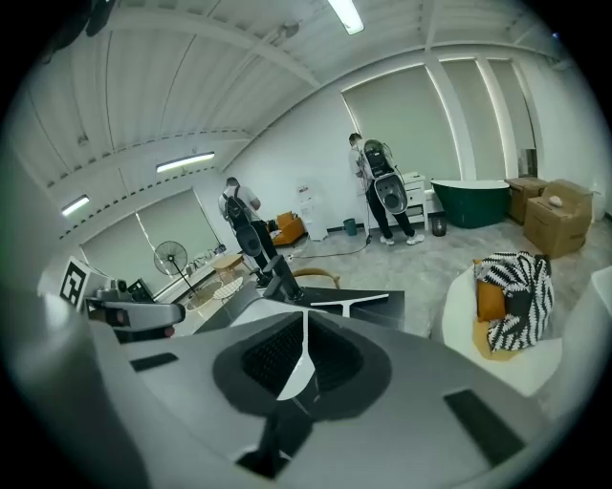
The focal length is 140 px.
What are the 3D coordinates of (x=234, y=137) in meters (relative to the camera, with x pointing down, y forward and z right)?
(-2.177, 2.405, -1.443)

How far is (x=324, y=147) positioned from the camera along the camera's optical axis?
233.9 centimetres

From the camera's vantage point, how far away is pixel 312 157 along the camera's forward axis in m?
2.527

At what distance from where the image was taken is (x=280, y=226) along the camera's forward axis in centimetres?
344.7

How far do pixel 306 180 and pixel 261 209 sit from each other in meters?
1.677

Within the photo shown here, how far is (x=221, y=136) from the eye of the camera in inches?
85.62

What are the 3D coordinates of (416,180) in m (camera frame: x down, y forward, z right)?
(-0.805, 1.521, 1.458)

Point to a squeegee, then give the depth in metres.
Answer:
(349, 304), 0.409 metres

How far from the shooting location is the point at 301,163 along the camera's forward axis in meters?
2.687

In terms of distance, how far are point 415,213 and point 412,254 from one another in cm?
69.0

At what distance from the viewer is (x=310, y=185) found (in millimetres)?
2759

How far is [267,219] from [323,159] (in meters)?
2.174

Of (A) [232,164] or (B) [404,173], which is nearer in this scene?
(B) [404,173]

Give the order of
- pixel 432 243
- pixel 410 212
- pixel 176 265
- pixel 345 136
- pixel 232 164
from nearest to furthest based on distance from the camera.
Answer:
pixel 432 243
pixel 410 212
pixel 345 136
pixel 176 265
pixel 232 164

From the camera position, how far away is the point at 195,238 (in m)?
3.484

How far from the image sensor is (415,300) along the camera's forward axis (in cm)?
97.6

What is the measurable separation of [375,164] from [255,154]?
112.54 inches

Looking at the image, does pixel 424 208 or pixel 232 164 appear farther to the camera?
pixel 232 164
